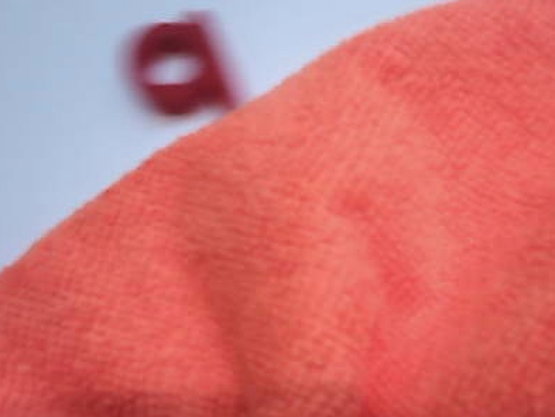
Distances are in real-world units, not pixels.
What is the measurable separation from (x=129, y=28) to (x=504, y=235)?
102mm

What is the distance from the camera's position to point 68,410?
0.11 metres

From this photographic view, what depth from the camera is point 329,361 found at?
9.6 centimetres

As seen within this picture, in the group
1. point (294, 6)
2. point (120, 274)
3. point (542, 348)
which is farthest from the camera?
point (294, 6)

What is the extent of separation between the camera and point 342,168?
0.379 feet

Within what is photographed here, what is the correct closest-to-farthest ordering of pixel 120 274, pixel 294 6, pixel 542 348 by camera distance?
pixel 542 348, pixel 120 274, pixel 294 6

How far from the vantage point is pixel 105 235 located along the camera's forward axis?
120 millimetres

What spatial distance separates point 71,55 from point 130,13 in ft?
0.06

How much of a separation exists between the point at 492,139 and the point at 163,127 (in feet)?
0.23

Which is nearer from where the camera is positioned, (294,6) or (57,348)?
(57,348)

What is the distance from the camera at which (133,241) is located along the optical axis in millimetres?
118

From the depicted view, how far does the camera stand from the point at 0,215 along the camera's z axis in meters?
0.14

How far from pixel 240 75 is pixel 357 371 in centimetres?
7.8

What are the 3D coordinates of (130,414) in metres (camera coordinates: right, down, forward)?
(-0.023, 0.033, 0.105)

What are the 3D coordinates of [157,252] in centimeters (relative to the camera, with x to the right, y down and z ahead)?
(-2.1, 0.8, 11.7)

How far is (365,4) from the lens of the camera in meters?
0.15

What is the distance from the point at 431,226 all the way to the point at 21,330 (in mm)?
73

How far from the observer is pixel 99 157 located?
0.478 ft

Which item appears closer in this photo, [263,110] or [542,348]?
[542,348]

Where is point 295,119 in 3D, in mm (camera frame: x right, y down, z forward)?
(4, -17, 121)

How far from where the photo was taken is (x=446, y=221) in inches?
4.49

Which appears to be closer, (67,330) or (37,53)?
(67,330)
